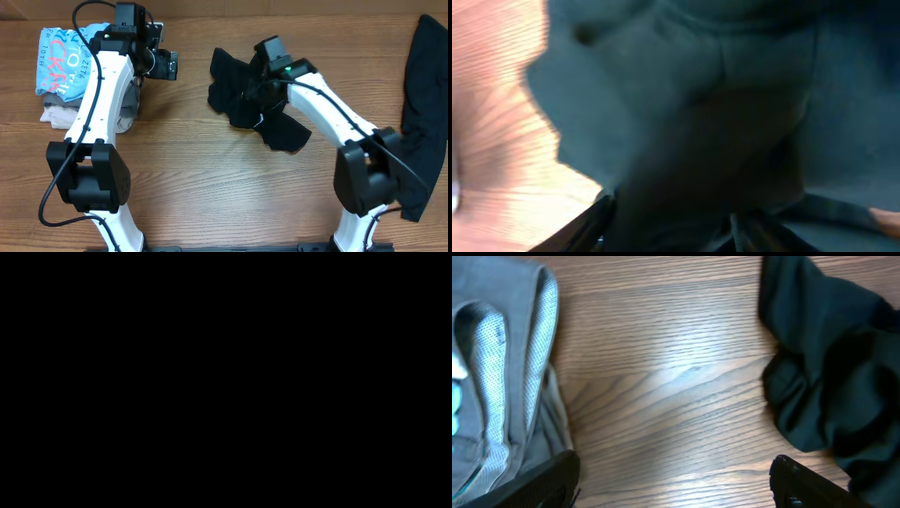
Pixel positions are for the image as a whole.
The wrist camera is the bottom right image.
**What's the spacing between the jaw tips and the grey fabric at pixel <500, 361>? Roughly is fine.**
5 inches

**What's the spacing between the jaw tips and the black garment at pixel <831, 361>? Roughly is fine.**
8 inches

